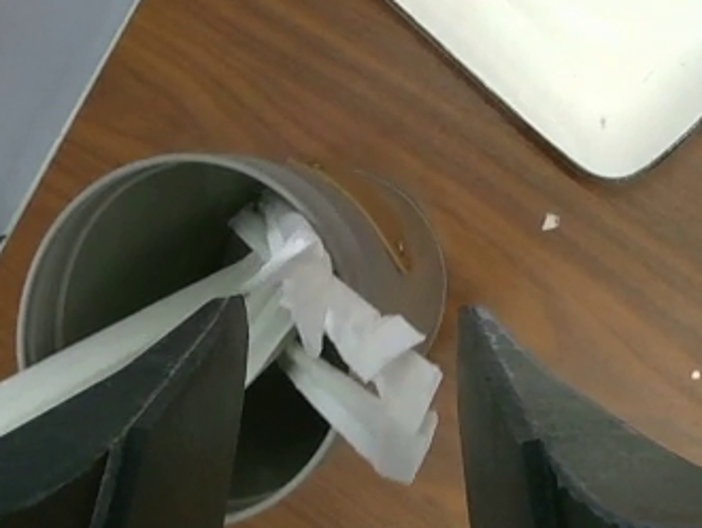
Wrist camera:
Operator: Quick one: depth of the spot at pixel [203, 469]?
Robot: approx. 11.4 cm
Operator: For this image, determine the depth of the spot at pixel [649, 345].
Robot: approx. 35.1 cm
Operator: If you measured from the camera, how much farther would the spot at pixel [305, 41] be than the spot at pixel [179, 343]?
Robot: approx. 25.8 cm
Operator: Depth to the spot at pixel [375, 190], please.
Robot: approx. 32.7 cm
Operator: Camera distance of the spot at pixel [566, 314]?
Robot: approx. 35.9 cm
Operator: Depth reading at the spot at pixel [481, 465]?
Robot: approx. 10.8 cm
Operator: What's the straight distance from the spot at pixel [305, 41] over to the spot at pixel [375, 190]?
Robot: approx. 9.7 cm
